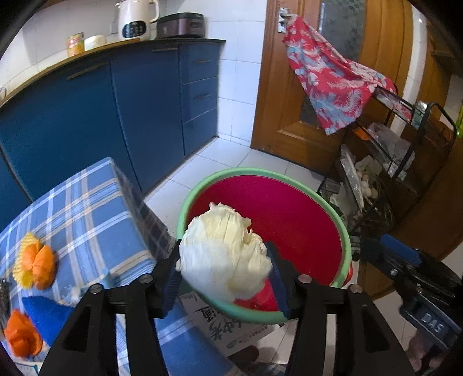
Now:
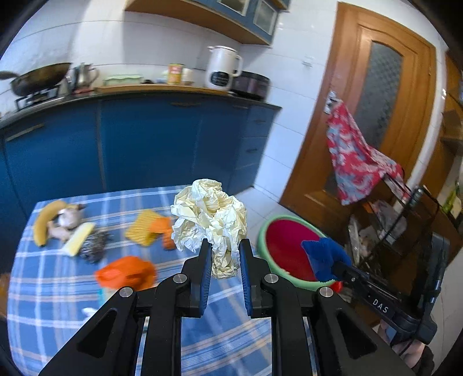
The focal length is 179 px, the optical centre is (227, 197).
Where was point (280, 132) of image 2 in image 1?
[231, 67]
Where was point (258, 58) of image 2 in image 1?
[185, 1]
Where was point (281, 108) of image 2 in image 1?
[224, 41]
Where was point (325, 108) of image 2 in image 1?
[278, 28]
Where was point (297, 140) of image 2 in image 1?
[253, 71]
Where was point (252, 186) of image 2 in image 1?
[216, 136]
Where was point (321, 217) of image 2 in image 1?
[304, 153]
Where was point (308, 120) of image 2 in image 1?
[261, 45]
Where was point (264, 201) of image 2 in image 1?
[235, 149]
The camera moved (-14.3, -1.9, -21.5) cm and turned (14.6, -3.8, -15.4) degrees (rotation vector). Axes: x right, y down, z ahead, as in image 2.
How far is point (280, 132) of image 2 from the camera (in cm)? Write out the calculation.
Same point in image 1: (231, 67)
Lens distortion: too large to triangulate
Depth ≈ 133.2 cm
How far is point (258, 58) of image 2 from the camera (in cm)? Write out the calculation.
Same point in image 1: (185, 1)
Lens distortion: too large to triangulate
Depth ≈ 117.4 cm
